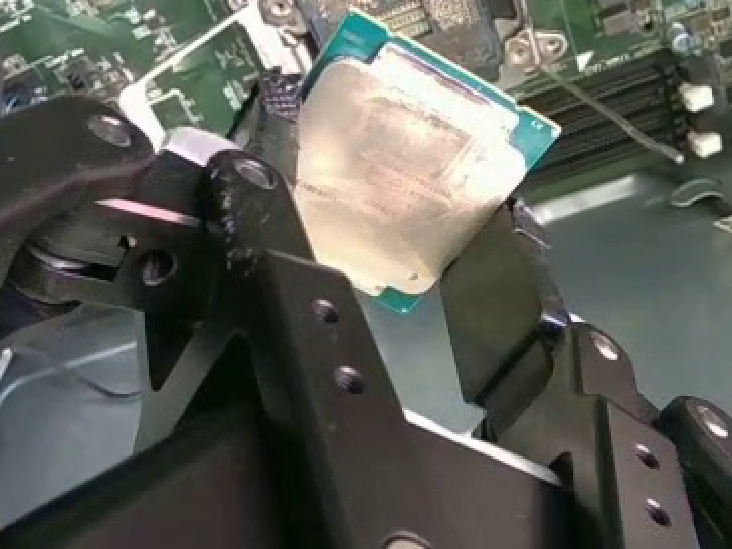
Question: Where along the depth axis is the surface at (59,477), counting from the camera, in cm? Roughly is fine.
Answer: about 31 centimeters

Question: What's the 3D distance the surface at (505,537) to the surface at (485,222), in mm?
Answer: about 78 millimeters

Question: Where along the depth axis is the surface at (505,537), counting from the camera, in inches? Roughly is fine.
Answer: about 3 inches

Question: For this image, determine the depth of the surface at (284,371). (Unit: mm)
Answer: about 78 millimeters

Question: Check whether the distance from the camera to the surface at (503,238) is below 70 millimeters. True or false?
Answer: false

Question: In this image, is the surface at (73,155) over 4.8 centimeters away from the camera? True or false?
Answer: true

